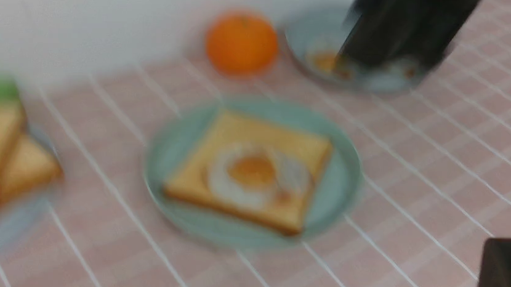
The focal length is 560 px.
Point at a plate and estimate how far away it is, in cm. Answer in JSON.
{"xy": [206, 225], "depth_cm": 44.0}
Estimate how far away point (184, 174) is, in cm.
45.1
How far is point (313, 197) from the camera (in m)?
0.48
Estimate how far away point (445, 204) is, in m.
0.51
